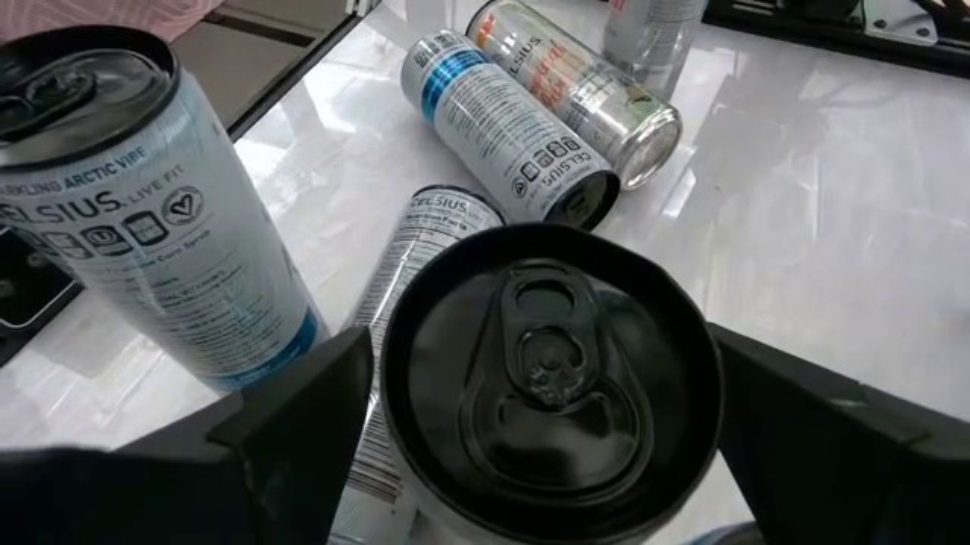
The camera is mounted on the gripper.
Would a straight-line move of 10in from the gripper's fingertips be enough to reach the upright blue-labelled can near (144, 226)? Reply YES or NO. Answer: YES
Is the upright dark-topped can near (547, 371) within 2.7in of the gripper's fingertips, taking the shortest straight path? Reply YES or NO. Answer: YES
